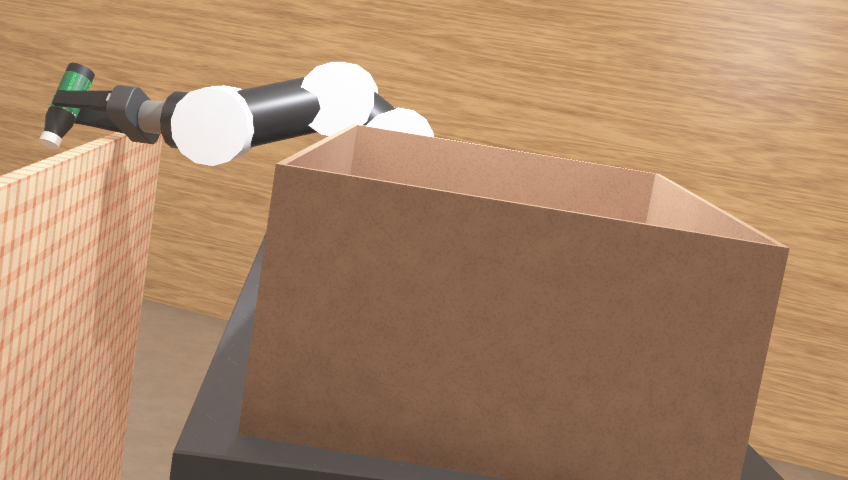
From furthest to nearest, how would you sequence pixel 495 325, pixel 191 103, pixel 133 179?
pixel 133 179
pixel 191 103
pixel 495 325

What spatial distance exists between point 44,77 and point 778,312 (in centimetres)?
300.9

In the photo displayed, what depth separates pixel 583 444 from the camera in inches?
35.65

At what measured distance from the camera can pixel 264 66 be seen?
4.340m

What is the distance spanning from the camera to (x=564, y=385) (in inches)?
35.39

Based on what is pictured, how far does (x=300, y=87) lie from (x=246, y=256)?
9.385ft

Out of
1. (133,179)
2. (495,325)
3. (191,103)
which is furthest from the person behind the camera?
(133,179)

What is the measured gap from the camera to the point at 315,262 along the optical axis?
0.891m

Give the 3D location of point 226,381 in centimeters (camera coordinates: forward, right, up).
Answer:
(104.6, -18.1, -13.0)

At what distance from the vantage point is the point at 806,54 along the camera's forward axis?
3692 mm

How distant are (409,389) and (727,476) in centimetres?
26.1

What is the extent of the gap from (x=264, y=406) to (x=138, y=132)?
856 millimetres

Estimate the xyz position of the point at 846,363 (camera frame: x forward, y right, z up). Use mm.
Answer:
(3742, 1384, -405)

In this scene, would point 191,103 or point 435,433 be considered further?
point 191,103

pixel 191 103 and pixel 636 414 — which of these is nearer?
pixel 636 414

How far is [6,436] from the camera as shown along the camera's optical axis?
1.286m

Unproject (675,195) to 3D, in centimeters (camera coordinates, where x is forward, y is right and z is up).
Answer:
(131.1, 28.9, 5.1)

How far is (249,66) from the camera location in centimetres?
436.1

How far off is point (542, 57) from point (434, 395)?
319.4cm

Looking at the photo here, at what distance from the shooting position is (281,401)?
910mm

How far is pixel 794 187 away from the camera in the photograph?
147.39 inches

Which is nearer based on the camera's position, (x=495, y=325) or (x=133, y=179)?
(x=495, y=325)

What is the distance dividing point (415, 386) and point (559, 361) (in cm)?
11.5
